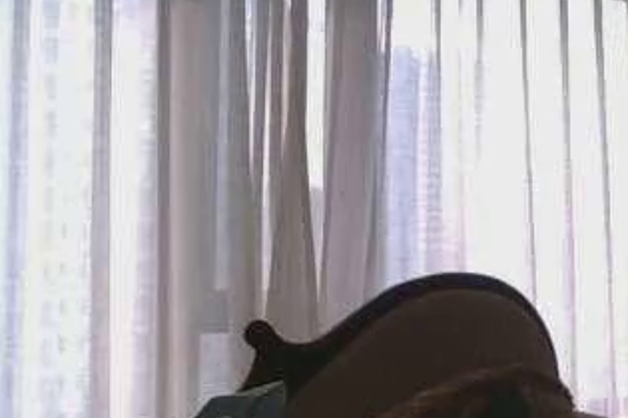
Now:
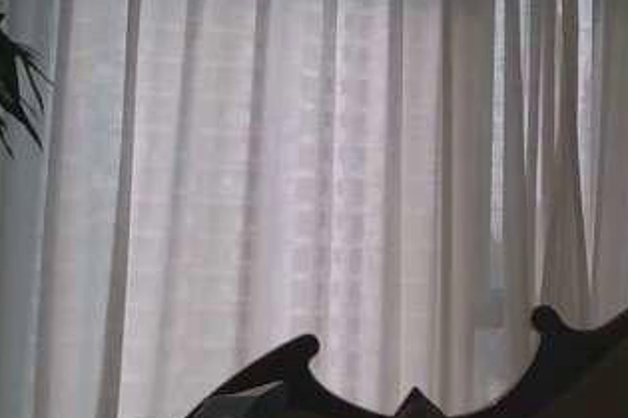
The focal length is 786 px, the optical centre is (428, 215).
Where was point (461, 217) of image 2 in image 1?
[180, 219]
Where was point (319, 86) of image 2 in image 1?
[9, 73]
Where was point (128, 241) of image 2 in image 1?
out of view
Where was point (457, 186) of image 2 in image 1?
[175, 185]
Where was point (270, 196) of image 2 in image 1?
out of view
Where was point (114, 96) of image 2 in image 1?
out of view
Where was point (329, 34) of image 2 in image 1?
[22, 12]
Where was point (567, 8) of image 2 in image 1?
out of view
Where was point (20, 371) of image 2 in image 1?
out of view
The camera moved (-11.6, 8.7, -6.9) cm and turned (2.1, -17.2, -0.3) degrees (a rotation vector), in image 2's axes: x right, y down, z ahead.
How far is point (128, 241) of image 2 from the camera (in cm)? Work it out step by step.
Same point in image 1: out of view, so can't triangulate
Depth by eye ≈ 224.1 cm
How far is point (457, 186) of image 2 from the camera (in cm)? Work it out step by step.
Same point in image 1: (175, 185)
Lens distortion: small
With the camera's turn undone = (175, 185) rotated by (-2.1, 17.2, 0.3) degrees = (419, 214)
Disparity in x = 419 − 457 = -38 px
Pixels from centre = 419 − 428 = -9 px
Depth = (focal length × move right − pixels from centre × move ahead) ÷ disparity = (786 × (-11.6) − (-9) × (-6.9)) ÷ (-38) = (-9117.6 − 62.1) ÷ (-38) = -9179.7 ÷ (-38) = 241.6 cm
